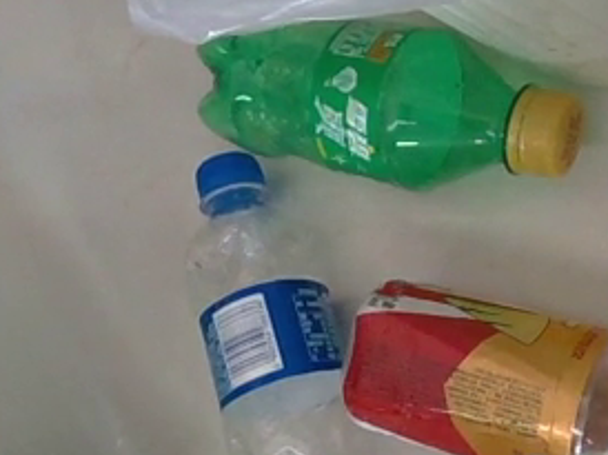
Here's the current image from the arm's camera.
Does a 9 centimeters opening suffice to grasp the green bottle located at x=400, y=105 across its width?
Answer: Yes.
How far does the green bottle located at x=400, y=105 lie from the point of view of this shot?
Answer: About 31.2 centimeters.
